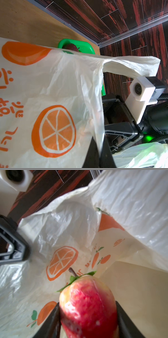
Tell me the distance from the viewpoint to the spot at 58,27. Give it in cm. The camera is 50 centimeters from the spot at 58,27.
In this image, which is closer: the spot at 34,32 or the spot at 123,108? The spot at 123,108 is the nearer one.
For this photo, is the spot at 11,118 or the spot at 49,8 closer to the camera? The spot at 11,118, I think.
